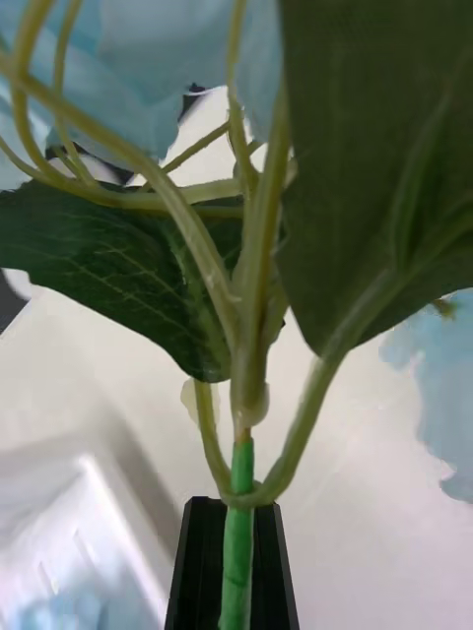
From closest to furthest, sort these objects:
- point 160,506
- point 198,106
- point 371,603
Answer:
point 371,603, point 160,506, point 198,106

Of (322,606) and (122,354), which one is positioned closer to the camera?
(322,606)

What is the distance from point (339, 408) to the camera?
0.271 m

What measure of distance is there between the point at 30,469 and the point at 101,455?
0.048m

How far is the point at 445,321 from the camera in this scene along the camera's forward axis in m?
0.255

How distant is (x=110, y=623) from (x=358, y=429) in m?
0.208

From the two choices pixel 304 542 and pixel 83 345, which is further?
pixel 83 345

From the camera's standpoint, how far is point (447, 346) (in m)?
0.253

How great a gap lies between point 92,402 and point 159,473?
3.60 inches

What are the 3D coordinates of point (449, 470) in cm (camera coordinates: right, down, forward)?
(13.6, 9.8, 24.2)

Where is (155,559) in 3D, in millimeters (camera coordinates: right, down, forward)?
(-54, 168, 262)

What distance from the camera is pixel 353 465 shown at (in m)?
0.262

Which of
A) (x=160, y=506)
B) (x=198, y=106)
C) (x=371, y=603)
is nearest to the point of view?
(x=371, y=603)

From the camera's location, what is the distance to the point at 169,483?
1.013ft

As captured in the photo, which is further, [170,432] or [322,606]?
[170,432]

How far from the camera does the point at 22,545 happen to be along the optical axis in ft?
1.108

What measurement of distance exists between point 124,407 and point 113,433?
0.083ft

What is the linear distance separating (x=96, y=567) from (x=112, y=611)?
0.140 feet

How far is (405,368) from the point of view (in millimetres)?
260

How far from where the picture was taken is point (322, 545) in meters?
0.261

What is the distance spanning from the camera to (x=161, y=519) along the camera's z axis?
12.08 inches

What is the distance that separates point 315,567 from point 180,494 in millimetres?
111

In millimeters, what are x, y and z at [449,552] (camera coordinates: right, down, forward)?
(132, 146, 235)
